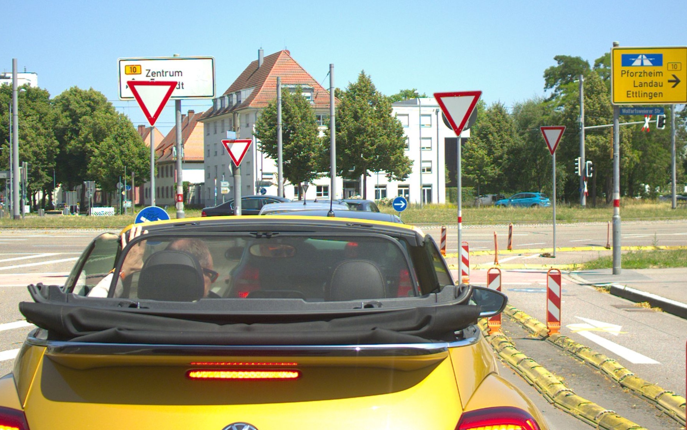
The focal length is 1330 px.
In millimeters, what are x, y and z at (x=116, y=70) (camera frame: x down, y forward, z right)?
(-2725, 25134, -4289)

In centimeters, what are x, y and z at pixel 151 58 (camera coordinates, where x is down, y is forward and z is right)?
(-298, 2542, -367)

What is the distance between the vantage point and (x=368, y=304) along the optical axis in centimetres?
463

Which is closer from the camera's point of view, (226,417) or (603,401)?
(226,417)

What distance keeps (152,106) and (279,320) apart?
17787mm

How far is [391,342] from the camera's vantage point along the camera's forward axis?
12.2 ft

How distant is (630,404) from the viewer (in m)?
10.00

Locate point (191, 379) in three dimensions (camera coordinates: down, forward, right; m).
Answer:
(0.41, 3.36, -0.39)

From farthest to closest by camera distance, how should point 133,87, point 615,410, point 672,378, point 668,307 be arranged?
point 133,87 → point 668,307 → point 672,378 → point 615,410

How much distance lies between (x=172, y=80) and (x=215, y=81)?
32.3 inches

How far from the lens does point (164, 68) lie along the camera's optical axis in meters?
25.4

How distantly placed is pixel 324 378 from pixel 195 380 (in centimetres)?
33

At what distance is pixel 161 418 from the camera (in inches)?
134

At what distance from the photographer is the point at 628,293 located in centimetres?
2141

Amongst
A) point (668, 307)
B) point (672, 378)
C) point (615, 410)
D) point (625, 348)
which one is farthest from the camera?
point (668, 307)

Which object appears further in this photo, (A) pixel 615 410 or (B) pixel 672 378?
(B) pixel 672 378

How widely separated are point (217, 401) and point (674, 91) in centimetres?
2333

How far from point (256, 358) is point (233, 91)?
73.0ft

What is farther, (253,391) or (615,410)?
(615,410)

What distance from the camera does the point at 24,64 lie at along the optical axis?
70.4 metres

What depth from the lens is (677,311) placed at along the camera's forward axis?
60.2ft

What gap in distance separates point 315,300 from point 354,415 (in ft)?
4.06

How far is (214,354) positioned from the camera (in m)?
3.59
